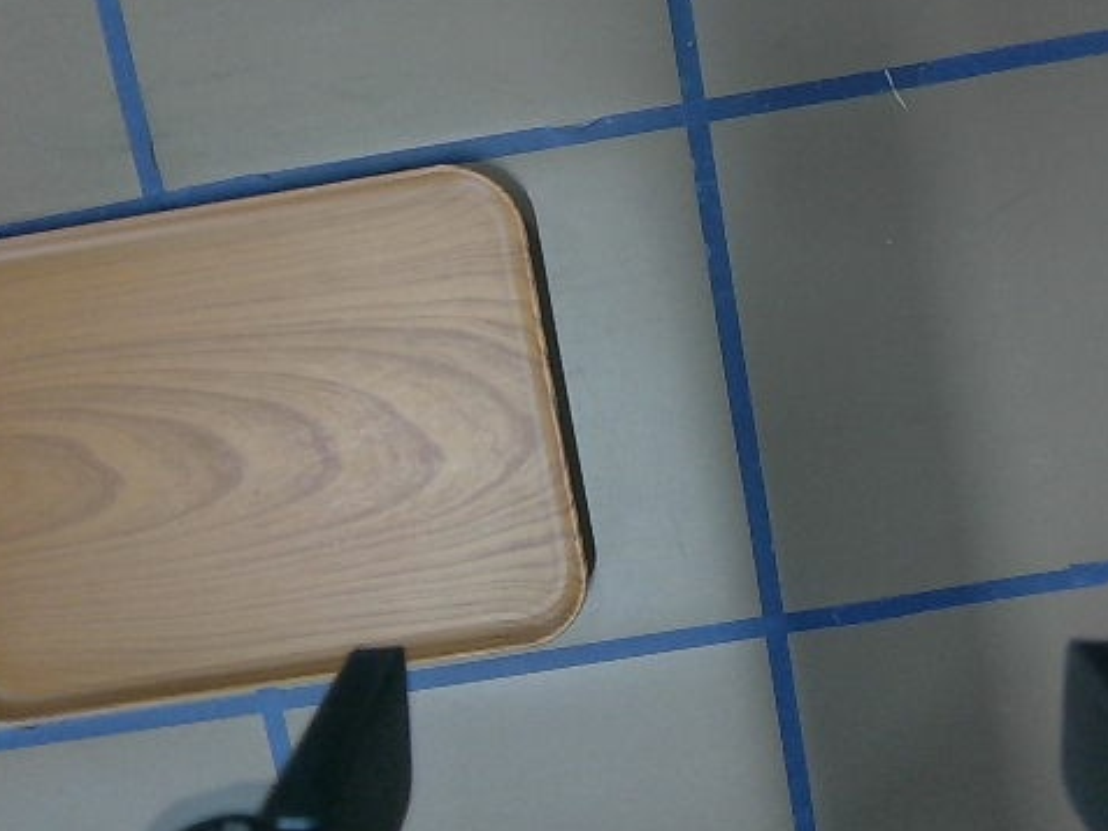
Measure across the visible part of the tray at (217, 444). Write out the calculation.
Actual size ≈ 22.2 cm
Opposite edges: (187, 211), (266, 681)
Size in pixels = √((266 - 187)² + (681 - 211)²) = 477 px
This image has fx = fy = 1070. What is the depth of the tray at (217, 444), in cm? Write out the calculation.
Depth = focal length · actual size / size in pixels = 1070 · 22.2 / 477 = 49.8 cm
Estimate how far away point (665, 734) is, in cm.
51.0
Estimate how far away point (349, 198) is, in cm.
47.2
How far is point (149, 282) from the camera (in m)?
0.479
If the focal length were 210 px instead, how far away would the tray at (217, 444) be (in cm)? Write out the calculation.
Depth = focal length · actual size / size in pixels = 210 · 22.2 / 477 = 9.8 cm
